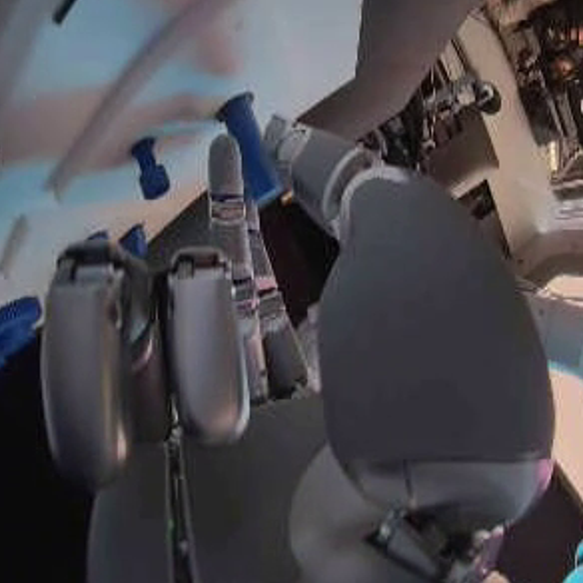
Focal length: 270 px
Input: Between the blue peg at (250, 142) and the spot at pixel (114, 100), what's closest to the camera?
Output: the spot at pixel (114, 100)
Input: Estimate, in the real 3D scene, the distance from the blue peg at (250, 142) to the spot at pixel (132, 70).
Output: approx. 6.2 centimetres
Input: I'm trying to figure out if the spot at pixel (440, 130) or the spot at pixel (204, 124) is closer to the camera. Which?
Output: the spot at pixel (204, 124)
Input: what is distance of the spot at pixel (166, 98) to the camera
Output: approx. 9.1 centimetres
